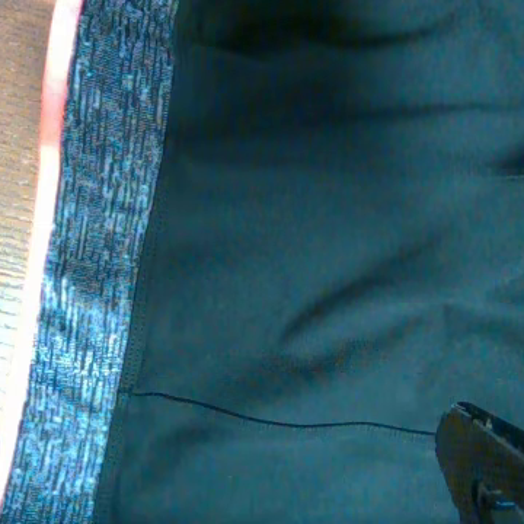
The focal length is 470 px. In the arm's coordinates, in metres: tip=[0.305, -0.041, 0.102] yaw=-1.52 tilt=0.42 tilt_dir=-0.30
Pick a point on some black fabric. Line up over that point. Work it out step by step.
Black fabric: pixel (411, 259)
Where the gripper would land: (177, 326)
Offset right in the image ≈ 0.107 m
Offset up in the image ≈ 0.029 m
Image right, in the arm's axes = (cos(yaw), sin(yaw)) = (cos(-1.52), sin(-1.52)) = (0.051, -0.999)
Image up, in the arm's axes = (-sin(yaw), cos(yaw)) = (0.999, 0.051)
Move = offset right * image right + offset up * image up = 0.107 * (0.051, -0.999) + 0.029 * (0.999, 0.051) = (0.034, -0.105) m
New position = tip + move = (0.305, -0.041) + (0.034, -0.105) = (0.339, -0.146) m
Length of the move = sqrt(0.034^2 + (-0.105)^2) = 0.110 m
Lined up to begin with (within 0.02 m)? 0.110 >= 0.02, so no
